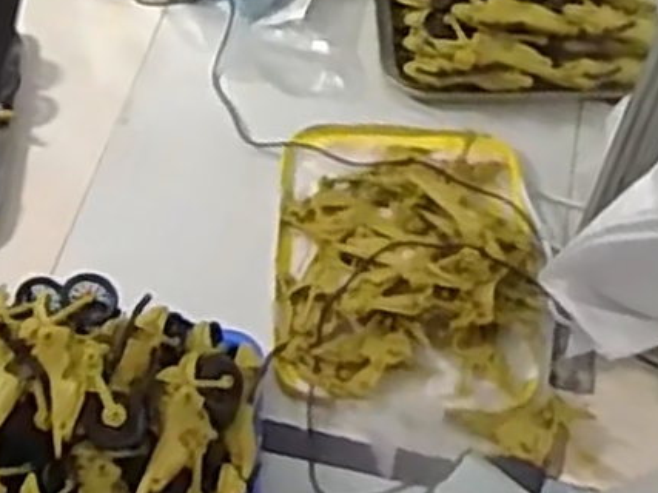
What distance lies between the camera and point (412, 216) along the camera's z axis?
35.08 inches

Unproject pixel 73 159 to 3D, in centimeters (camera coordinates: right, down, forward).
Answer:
(-21.5, -7.3, 93.9)

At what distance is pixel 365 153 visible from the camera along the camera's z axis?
37.80 inches

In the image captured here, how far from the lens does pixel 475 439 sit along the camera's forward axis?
2.654ft

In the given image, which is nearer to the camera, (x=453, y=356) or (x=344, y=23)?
(x=453, y=356)

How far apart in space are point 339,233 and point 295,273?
47mm

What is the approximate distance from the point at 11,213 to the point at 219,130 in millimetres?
192

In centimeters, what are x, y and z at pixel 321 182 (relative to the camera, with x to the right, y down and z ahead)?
(-0.7, -5.3, 93.7)

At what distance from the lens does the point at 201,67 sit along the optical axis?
101.1cm

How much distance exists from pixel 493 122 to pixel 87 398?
457 millimetres

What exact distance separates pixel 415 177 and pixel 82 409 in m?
0.345

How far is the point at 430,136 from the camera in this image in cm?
96.1

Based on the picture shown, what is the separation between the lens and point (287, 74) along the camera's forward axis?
100.8 centimetres

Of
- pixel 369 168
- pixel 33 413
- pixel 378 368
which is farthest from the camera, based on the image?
pixel 369 168

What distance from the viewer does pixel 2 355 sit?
2.308 ft

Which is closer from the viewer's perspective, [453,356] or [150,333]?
[150,333]

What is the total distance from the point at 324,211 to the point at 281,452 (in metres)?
0.207

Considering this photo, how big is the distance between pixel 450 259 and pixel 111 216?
0.277 meters

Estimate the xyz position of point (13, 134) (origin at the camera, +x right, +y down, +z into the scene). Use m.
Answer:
(-0.265, -0.094, 0.933)

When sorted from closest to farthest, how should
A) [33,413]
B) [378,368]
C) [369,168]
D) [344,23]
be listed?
[33,413] < [378,368] < [369,168] < [344,23]

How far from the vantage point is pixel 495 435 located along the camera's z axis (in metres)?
0.815

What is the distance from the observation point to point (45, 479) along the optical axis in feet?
2.245

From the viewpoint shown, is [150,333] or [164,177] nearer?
[150,333]
